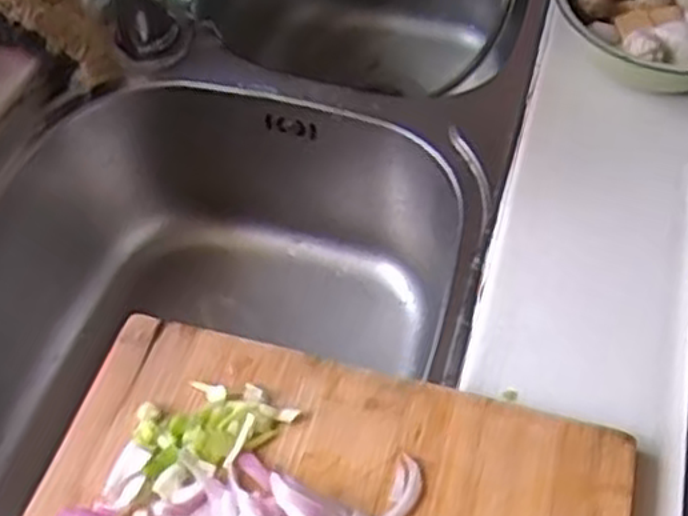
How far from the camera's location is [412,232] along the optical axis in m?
0.779

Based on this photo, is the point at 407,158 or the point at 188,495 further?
the point at 407,158

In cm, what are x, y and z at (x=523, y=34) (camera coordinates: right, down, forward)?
(19.9, -24.9, 95.1)

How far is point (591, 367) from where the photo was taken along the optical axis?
53.2 cm

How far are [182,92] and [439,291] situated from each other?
11.00 inches

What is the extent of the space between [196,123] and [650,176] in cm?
39.0

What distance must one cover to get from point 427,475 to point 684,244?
0.824 ft

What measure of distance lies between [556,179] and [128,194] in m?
0.367

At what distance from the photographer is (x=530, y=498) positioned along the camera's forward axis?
46.4cm

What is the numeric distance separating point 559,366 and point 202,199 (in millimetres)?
446

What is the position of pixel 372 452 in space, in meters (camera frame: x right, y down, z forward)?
(0.016, 0.105, 0.484)

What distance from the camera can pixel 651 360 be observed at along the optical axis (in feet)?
1.753

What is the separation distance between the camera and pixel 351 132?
0.723 metres

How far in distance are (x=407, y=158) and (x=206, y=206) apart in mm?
247

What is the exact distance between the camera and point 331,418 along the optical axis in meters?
0.495

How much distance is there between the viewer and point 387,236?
81.0cm

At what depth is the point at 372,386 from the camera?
50.5 cm

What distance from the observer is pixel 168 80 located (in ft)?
2.437

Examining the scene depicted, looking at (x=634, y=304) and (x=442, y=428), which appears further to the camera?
(x=634, y=304)

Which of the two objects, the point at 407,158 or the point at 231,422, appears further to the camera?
the point at 407,158

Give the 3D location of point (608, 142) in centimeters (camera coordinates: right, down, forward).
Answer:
(19.4, -8.5, 62.8)

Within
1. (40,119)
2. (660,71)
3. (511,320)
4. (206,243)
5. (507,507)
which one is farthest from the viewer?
(206,243)

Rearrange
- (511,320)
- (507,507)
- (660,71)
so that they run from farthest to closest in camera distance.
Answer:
(660,71) → (511,320) → (507,507)
